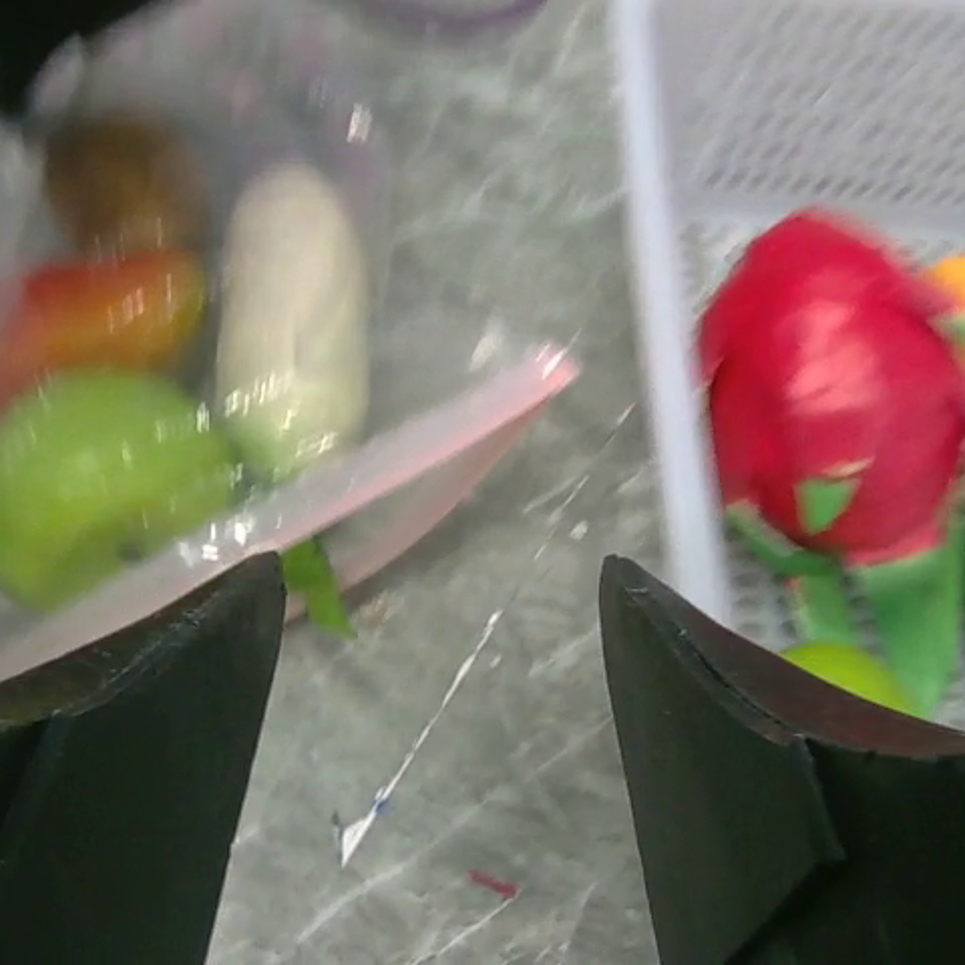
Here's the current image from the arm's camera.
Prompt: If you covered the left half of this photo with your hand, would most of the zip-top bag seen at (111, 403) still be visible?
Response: No

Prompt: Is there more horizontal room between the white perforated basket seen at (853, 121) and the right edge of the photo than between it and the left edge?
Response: No

